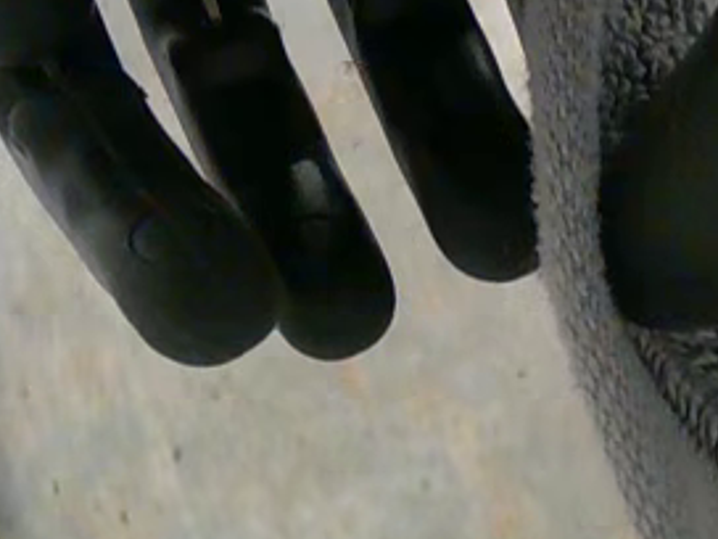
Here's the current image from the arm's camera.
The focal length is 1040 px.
Looking at this photo, what's the depth of the spot at x=101, y=434? Roughly is fine.
Roughly 61 centimeters.
What distance separates the spot at x=494, y=379 from the camera? Roughly is fine.
Roughly 56 centimeters.
How much distance separates the camera from the spot at x=426, y=519? Roughly is fine.
Roughly 54 centimeters.
what's the real distance the spot at x=494, y=379 to the spot at x=397, y=492
Roughly is fine.
Roughly 8 centimeters.
What's the distance from my viewpoint to the spot at x=27, y=482? Roughly is fine.
Roughly 61 centimeters.
Distance between the spot at x=27, y=482 and the spot at x=101, y=434 please
Roughly is fine.
Roughly 5 centimeters.
the depth at the spot at x=539, y=535? Roughly is fine.
Roughly 52 centimeters.
